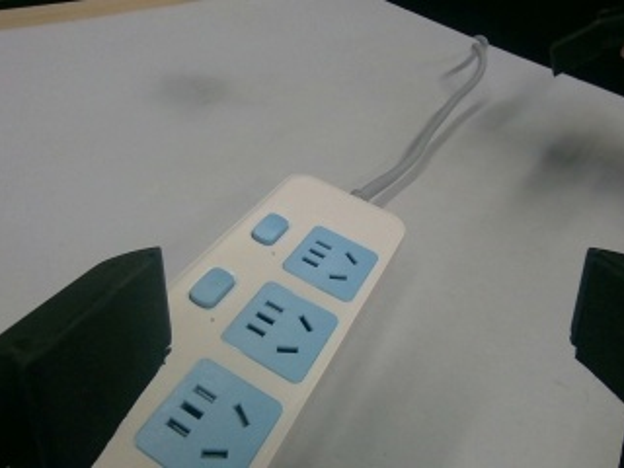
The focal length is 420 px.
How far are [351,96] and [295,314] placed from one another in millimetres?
258

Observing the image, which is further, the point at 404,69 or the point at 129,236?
the point at 404,69

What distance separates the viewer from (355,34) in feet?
1.56

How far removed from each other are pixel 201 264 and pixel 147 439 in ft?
0.24

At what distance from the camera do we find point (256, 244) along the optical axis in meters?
0.20

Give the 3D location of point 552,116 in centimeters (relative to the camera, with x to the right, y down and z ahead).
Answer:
(24.0, -11.8, 40.9)

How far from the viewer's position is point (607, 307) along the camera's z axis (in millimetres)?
71

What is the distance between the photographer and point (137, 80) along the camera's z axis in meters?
0.34

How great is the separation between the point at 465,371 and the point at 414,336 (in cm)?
2.8

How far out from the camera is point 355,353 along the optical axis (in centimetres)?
19.5

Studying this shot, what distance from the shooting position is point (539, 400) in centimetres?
19.0

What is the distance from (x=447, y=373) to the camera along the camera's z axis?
19.4 centimetres

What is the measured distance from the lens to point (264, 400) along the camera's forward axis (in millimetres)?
144

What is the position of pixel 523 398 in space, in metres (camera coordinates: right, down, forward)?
(0.098, 0.076, 0.190)

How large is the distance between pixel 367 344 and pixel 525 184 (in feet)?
0.66

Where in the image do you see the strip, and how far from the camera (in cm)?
(270, 322), 16.7 cm

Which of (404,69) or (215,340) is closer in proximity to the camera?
(215,340)

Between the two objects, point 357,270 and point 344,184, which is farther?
point 344,184
